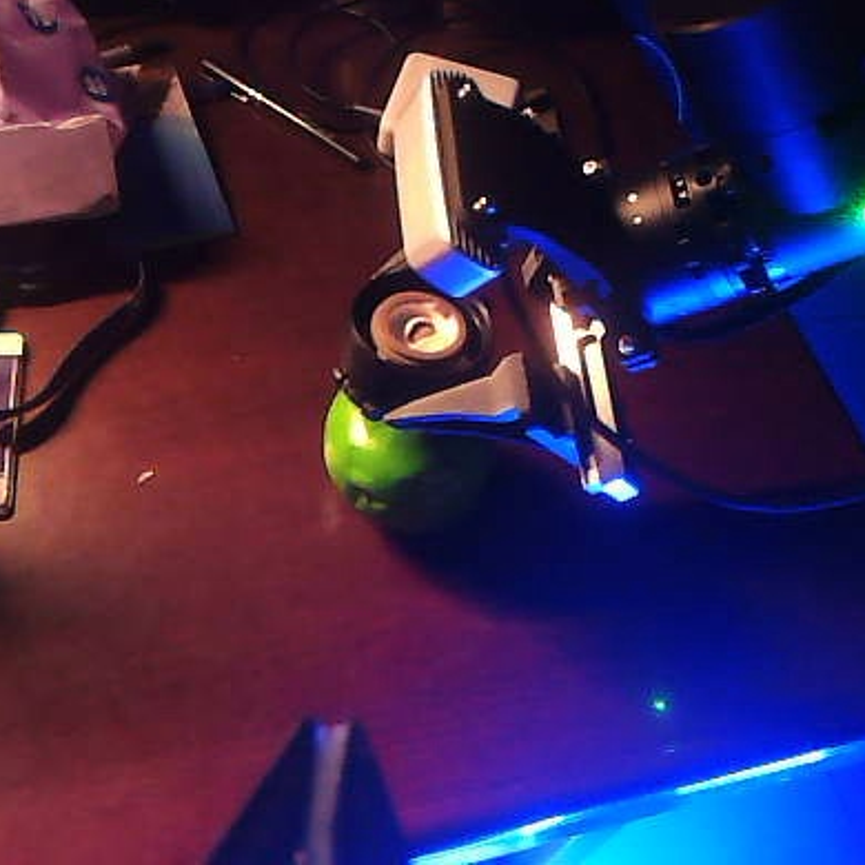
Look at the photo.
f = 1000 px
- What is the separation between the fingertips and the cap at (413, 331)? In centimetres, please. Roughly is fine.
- approximately 33 cm
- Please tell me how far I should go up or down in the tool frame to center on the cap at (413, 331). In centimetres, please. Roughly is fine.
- down: 12 cm
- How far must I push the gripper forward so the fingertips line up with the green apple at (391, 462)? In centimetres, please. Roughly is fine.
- approximately 29 cm
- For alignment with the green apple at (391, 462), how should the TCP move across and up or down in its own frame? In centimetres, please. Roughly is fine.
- left: 1 cm, down: 18 cm
